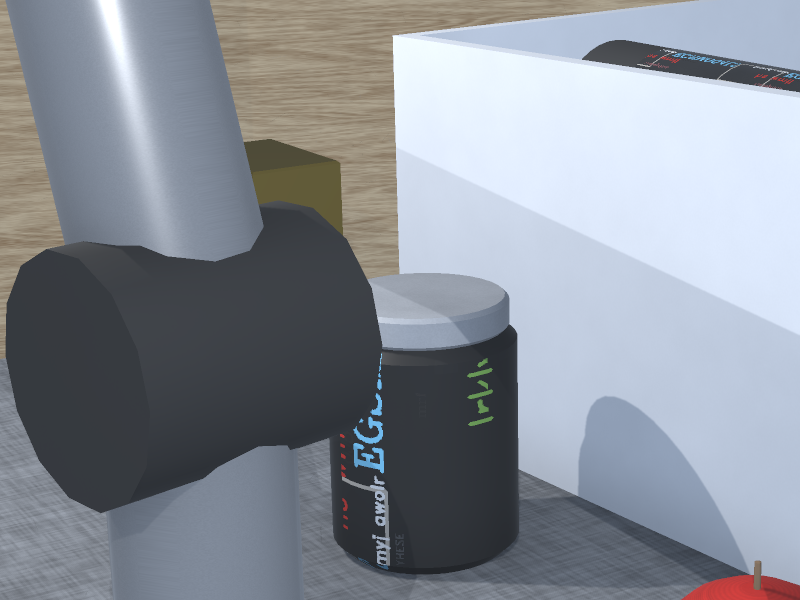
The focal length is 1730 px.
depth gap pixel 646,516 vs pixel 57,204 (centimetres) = 32
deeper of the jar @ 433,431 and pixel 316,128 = pixel 316,128
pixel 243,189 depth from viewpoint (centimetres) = 51
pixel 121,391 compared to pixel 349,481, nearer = pixel 121,391
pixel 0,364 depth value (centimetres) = 112
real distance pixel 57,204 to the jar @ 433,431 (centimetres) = 29
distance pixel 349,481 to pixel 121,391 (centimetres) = 32
